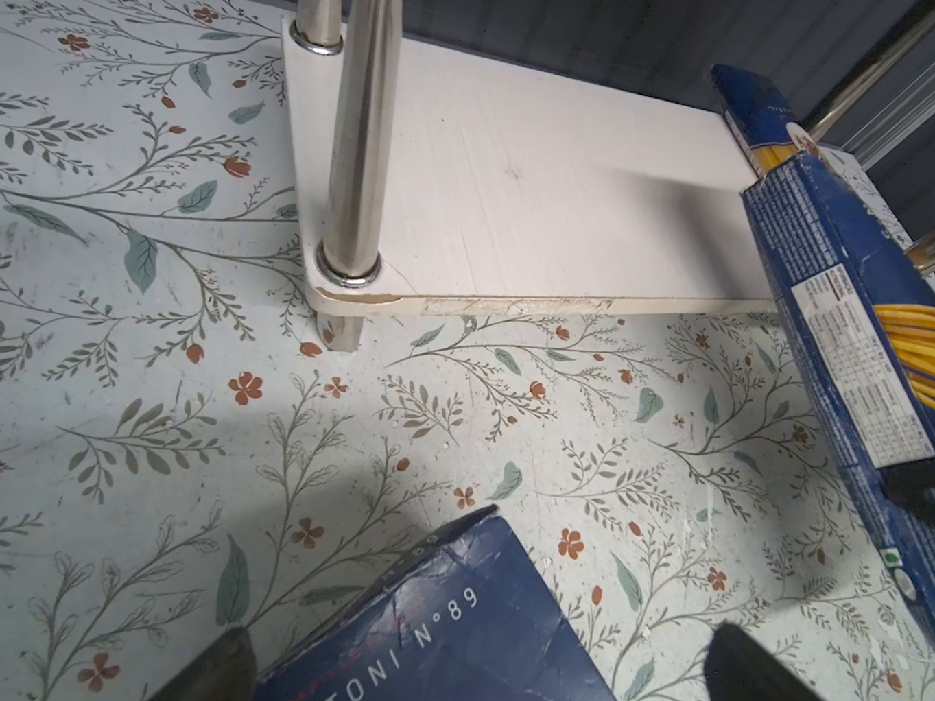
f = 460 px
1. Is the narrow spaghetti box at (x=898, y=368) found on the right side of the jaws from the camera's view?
Yes
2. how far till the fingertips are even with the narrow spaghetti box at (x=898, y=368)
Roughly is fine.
0.14 meters more.
